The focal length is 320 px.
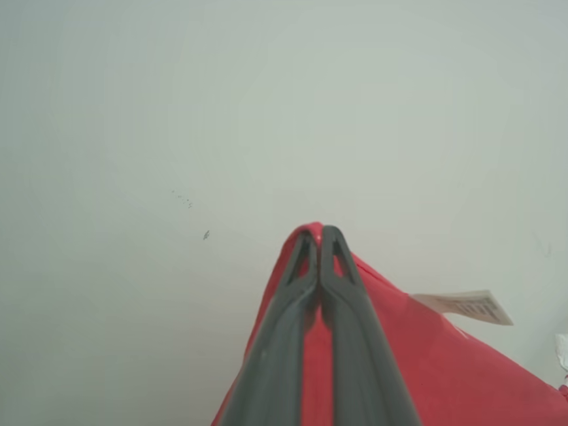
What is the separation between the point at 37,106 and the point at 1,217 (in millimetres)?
87

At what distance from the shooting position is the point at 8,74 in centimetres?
23.0

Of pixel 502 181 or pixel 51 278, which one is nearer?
pixel 51 278

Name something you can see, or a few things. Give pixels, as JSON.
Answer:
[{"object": "white care label", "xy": [465, 306]}, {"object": "garment", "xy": [431, 377]}]

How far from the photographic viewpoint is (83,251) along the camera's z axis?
27.4 cm

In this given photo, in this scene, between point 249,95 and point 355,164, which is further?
point 355,164

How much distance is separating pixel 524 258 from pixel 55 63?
0.567m

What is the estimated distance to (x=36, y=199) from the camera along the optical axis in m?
0.253

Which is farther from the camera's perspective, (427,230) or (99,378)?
(427,230)

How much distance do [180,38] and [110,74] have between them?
0.191ft

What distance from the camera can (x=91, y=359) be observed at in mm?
299

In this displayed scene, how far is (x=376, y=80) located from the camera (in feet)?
1.033

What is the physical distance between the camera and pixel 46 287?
0.890ft

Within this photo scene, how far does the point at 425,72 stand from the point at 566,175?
30.1 cm

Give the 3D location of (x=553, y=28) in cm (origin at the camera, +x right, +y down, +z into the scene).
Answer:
(33.2, -23.0, 35.7)

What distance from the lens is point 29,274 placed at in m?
0.265

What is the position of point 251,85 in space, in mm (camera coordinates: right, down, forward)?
(-27, -110, 282)

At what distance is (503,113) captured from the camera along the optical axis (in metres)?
0.365
